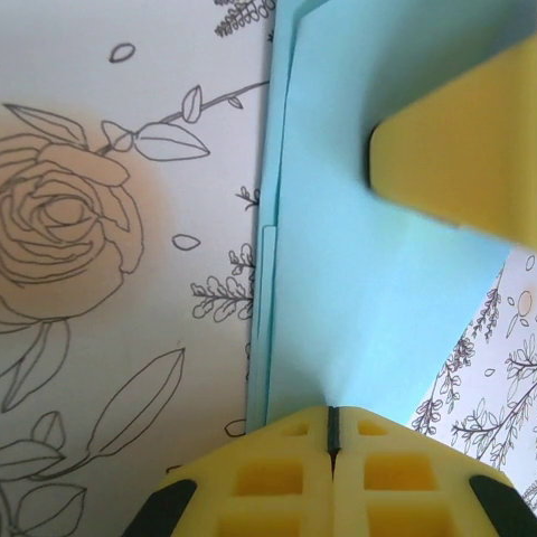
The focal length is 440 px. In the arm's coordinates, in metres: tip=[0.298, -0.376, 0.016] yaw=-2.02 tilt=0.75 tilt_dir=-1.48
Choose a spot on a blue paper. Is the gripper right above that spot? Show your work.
Blue paper: pixel (370, 291)
Where the gripper would land: (322, 423)
Gap right in the picture ≈ 0.013 m
Gap up in the picture ≈ 0.028 m
Picture right, in the arm's axes = (cos(yaw), sin(yaw)) = (cos(-2.02), sin(-2.02)) = (-0.434, -0.901)
Picture up, in the arm's axes = (-sin(yaw), cos(yaw)) = (0.901, -0.434)
Move = gap right × picture right + gap up × picture up = 0.013 × (-0.434, -0.901) + 0.028 × (0.901, -0.434) = (0.020, -0.024) m
Goal = tip + move = (0.298, -0.376) + (0.020, -0.024) = (0.318, -0.400) m
Length of the move = √(0.020² + (-0.024)²) = 0.031 m
Lined up (within 0.02 m)? 0.031 ≥ 0.02, so no
